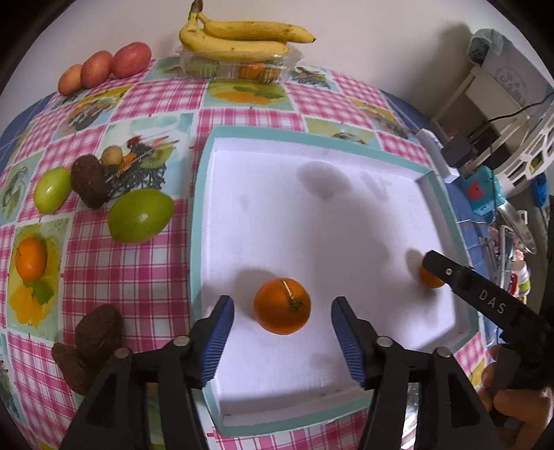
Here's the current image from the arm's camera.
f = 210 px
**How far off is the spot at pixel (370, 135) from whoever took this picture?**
259 mm

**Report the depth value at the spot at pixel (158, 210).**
128 mm

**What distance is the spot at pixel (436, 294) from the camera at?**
193 mm

